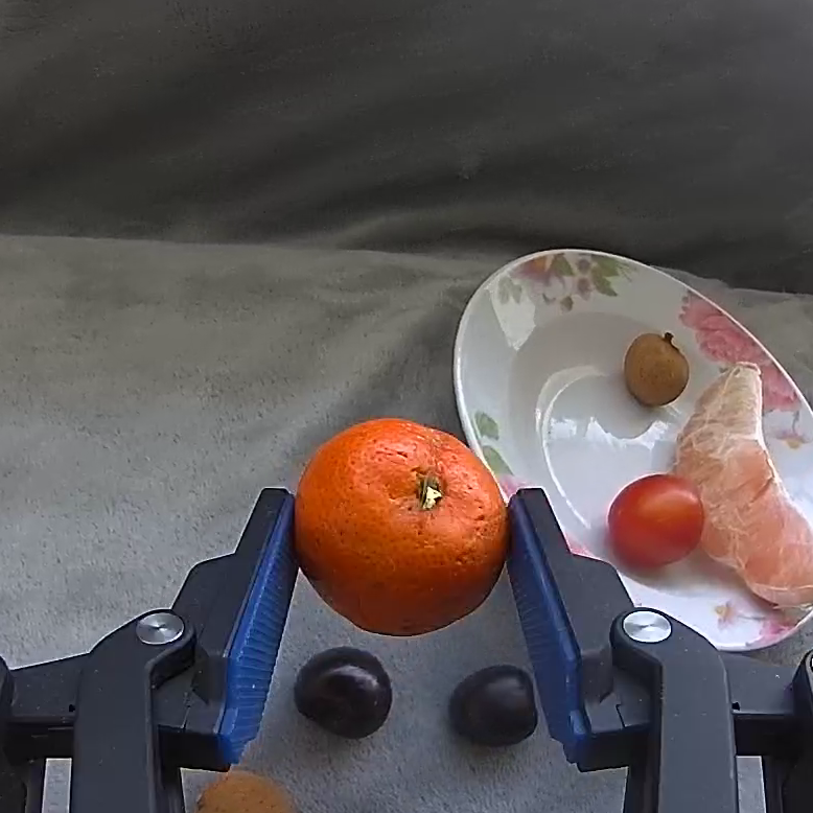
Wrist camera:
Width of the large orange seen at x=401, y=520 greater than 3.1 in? No
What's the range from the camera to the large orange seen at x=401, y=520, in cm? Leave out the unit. 10.1
